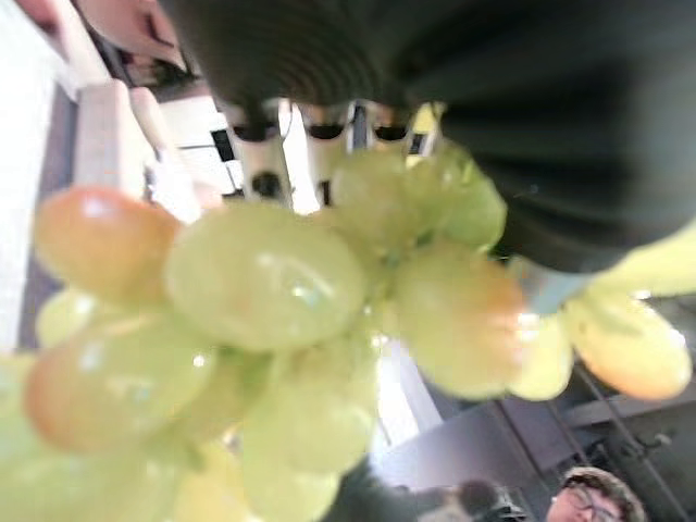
The surface at x=321, y=457 to the surface at x=434, y=182, how far?
3 in or so.

Of the surface at x=463, y=143 and the surface at x=412, y=252, which sits deeper in the scene?
The surface at x=412, y=252 is farther.

What distance separates the surface at x=510, y=126 from the camera?
It's roughly 2 in from the lens.

From the camera's point of view, which is nearer: the surface at x=300, y=336 or the surface at x=434, y=182?
The surface at x=300, y=336 is closer to the camera.

